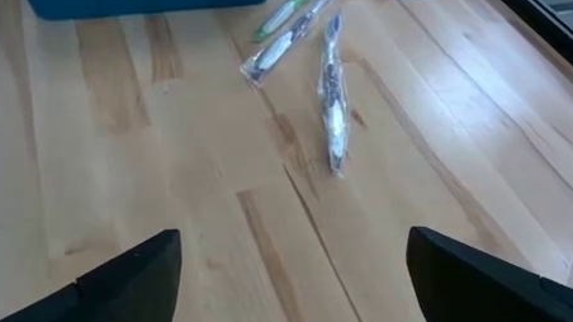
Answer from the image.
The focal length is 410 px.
Operator: Which one's further back, the spot at (344, 247) or the spot at (108, 273)? Reply in plain English.
Robot: Farther: the spot at (344, 247)
Operator: Estimate, in the real 3D scene, the distance from the spot at (492, 278) to the spot at (108, 273). I need it in cm. Reply in plain English.
Robot: Best guess: 7.2 cm.
Operator: How far from the camera would you say the spot at (449, 128) is? I need it in cm. Reply in plain English.
Robot: 38.0 cm.
Operator: Need depth of the spot at (147, 117) from the camera. I need it in cm. Reply in plain English.
Robot: About 33.4 cm.
Operator: What distance separates the spot at (273, 142) from the camera? I need it in cm. Reply in plain English.
Robot: About 33.8 cm from the camera.
Operator: Which has the larger distance to the camera, the spot at (110, 150) or the spot at (492, 278)? Reply in plain English.
Robot: The spot at (110, 150) is further away.
